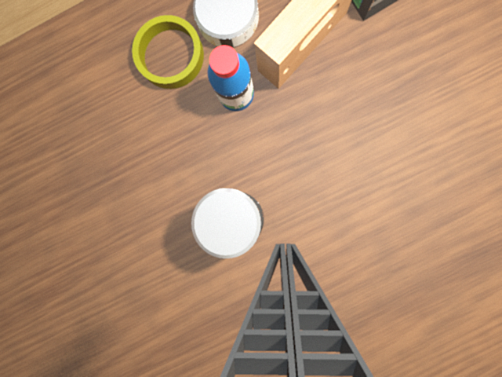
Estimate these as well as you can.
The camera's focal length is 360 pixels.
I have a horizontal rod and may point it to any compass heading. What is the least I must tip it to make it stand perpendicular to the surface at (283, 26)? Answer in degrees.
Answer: 90 deg
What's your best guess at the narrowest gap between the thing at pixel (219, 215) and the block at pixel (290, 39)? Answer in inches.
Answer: 6 in
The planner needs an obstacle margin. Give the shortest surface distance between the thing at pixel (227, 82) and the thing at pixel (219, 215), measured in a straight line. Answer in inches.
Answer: 4 in
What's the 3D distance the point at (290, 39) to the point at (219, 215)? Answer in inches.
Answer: 8 in
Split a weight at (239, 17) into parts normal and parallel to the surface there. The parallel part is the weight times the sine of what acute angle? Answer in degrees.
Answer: 0 deg
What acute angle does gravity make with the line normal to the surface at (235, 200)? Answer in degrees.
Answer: 0 deg
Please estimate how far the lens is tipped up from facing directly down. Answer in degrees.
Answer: 5 deg
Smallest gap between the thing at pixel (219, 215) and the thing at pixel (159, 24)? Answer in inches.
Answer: 6 in
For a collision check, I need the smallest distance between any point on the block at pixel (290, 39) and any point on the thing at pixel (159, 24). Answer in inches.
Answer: 3 in
